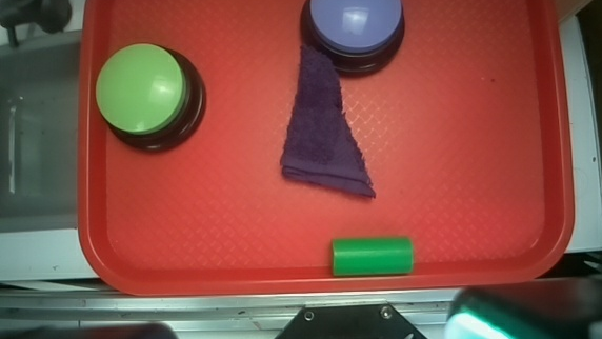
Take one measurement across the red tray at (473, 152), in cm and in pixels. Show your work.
Physical span ≈ 40.3 cm
Opposite edges: (79, 128), (568, 128)
Span in pixels = 568 - 79 = 489 px
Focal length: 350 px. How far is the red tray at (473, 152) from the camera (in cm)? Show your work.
Distance = focal length * physical span / span in pixels = 350 * 40.3 / 489 = 28.8 cm
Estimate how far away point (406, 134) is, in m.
0.29
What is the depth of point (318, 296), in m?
0.28
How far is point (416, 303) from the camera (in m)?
0.28
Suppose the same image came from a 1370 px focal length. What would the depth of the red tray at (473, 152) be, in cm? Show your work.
Distance = focal length * physical span / span in pixels = 1370 * 40.3 / 489 = 112.9 cm
